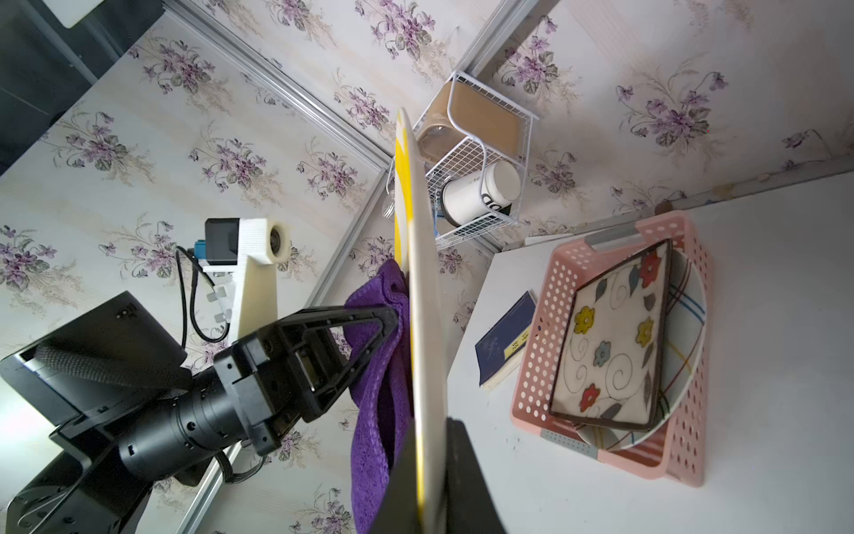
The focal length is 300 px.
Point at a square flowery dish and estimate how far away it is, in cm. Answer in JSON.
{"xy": [610, 341], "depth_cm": 40.1}
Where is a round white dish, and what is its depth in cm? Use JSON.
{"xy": [687, 320], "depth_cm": 30.2}
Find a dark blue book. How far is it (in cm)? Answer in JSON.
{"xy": [505, 341], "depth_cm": 64.3}
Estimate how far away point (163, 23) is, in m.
0.626
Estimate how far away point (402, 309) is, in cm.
20.9
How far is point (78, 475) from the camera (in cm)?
18.7
